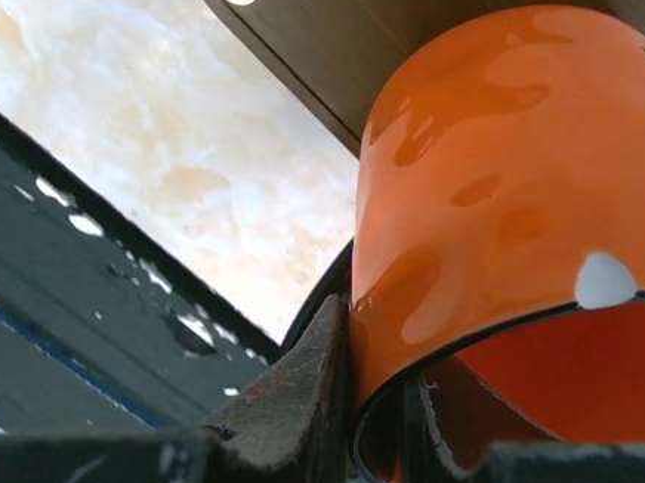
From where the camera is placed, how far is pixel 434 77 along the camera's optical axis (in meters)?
0.128

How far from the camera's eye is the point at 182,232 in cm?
24.9

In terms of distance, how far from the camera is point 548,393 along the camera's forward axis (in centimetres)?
14.4

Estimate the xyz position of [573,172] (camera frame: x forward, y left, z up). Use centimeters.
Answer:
(9.4, -3.8, 1.1)

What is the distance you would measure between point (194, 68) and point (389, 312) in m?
0.143

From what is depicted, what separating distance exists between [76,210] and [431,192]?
178mm

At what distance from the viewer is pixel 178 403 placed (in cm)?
29.3

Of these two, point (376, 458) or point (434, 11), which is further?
point (434, 11)

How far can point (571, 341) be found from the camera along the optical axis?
15.0cm

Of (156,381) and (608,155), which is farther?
(156,381)

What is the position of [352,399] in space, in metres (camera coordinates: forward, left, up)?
(0.087, -0.004, -0.021)

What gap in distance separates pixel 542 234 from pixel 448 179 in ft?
0.069

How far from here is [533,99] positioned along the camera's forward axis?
0.108 meters

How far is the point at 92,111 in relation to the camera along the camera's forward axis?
227 mm

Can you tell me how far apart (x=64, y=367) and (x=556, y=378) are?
21.5 centimetres

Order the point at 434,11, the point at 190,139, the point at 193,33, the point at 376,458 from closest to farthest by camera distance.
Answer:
the point at 376,458, the point at 434,11, the point at 193,33, the point at 190,139

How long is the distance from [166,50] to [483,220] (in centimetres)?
15.2

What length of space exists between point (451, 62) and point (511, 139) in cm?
3.2

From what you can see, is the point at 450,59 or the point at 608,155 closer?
the point at 608,155

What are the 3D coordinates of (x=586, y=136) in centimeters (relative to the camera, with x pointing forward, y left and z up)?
(9.9, -4.3, 1.7)

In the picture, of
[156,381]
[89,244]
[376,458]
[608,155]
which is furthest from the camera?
[156,381]

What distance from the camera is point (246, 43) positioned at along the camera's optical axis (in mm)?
182

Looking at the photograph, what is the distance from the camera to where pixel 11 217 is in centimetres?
25.0
